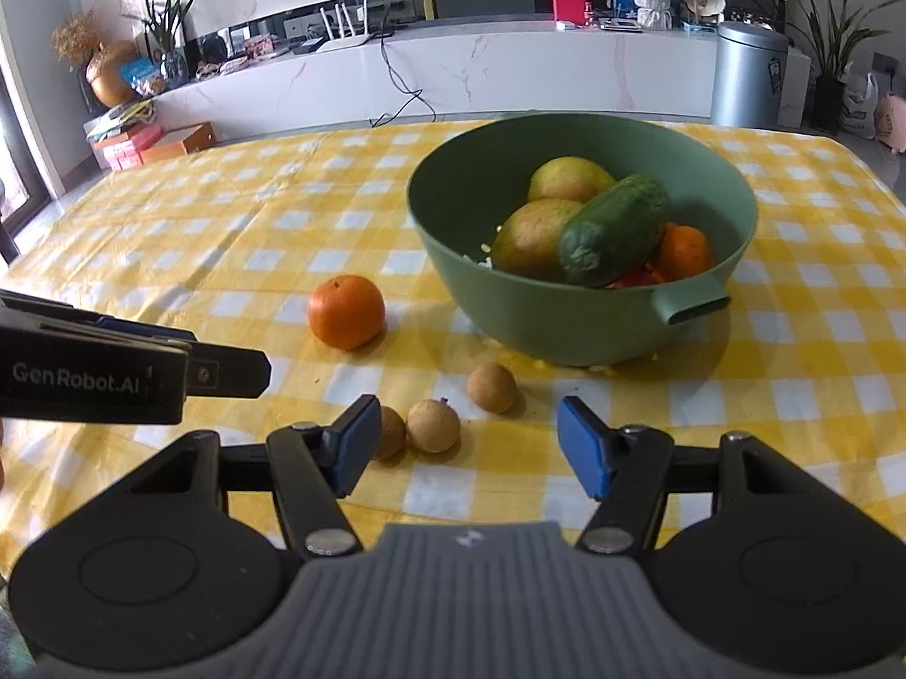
will need to grip the loose orange located at 345,311, how wide is it
Use a full sentence.
=> The true width of the loose orange located at 345,311 is 4.8 cm.
Now determine: the loose orange located at 345,311 or the cucumber located at 611,230, which is farther from the camera? Use a full sentence.
=> Measured from the camera, the farther of the loose orange located at 345,311 and the cucumber located at 611,230 is the loose orange.
Estimate depth: the green bowl located at 541,328. Use a full sentence.
=> In this image, the depth of the green bowl located at 541,328 is roughly 21.2 cm.
From the green bowl located at 541,328, how far is the cucumber located at 611,230? Use a full sentence.
=> A straight line from the green bowl located at 541,328 to the cucumber located at 611,230 would be 5.9 cm long.
